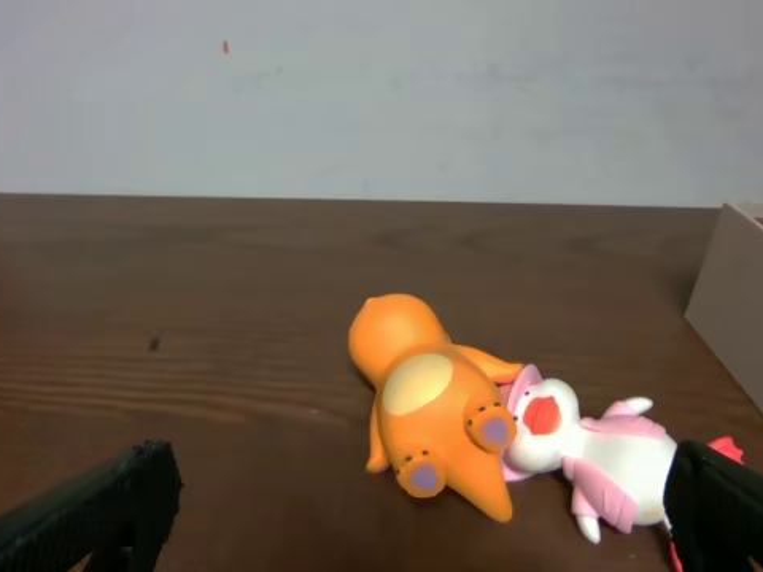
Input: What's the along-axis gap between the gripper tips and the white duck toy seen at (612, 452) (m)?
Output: Approximately 0.12 m
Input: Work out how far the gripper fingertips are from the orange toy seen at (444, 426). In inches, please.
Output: Approximately 6 in
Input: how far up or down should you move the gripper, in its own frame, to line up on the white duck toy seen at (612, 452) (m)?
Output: Down: 0.12 m
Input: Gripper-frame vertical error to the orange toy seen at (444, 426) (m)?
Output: Down: 0.10 m
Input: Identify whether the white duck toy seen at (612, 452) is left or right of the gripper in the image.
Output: Right
